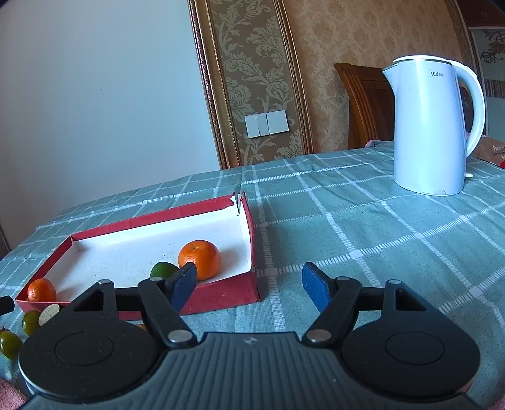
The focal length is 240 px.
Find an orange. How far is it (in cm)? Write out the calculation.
Position in the image: (200, 252)
Opposite edges: (183, 246), (218, 271)
Size in pixels = √((218 - 183)² + (271 - 246)²) = 43 px
True size ≈ 4.4 cm
Depth = focal length × true size / size in pixels = 240 × 4.4 / 43 = 24.6 cm
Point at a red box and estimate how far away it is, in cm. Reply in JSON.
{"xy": [121, 248], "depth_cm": 32.8}
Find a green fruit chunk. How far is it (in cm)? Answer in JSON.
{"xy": [163, 269], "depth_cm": 21.3}
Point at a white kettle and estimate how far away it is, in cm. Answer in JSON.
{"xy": [432, 145], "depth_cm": 28.3}
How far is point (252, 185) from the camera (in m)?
0.50
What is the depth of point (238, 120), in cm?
86.5
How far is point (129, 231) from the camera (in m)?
0.35
